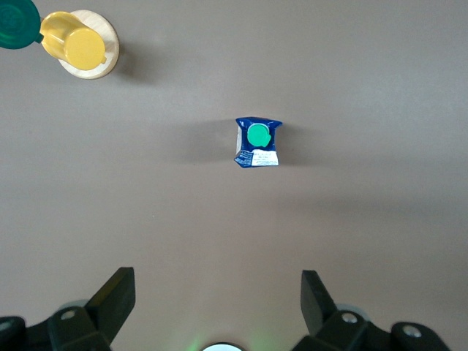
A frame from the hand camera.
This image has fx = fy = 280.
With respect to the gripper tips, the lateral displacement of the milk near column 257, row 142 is 1.6 in right.
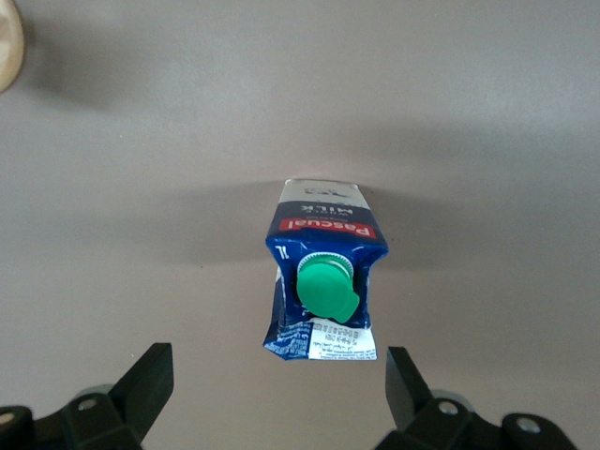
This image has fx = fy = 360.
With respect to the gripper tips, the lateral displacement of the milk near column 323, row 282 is 0.8 in right.
